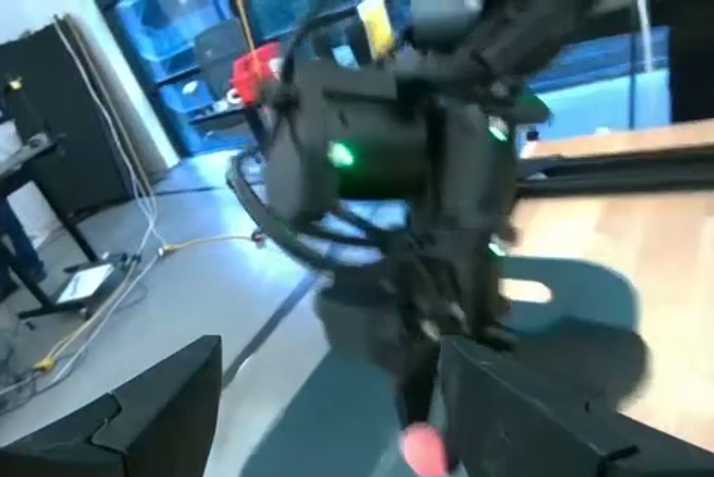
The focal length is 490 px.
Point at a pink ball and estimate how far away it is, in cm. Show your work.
Pixel: (420, 441)
Edge pixels: (404, 458), (444, 447)
Apparent size = √((444 − 404)² + (458 − 447)²) = 41 px
Physical size ≈ 2.5 cm
Depth = focal length × physical size / apparent size = 490 × 2.5 / 41 = 29.9 cm
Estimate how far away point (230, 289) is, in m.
2.773
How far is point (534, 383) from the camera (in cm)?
7.9
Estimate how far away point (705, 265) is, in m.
0.449
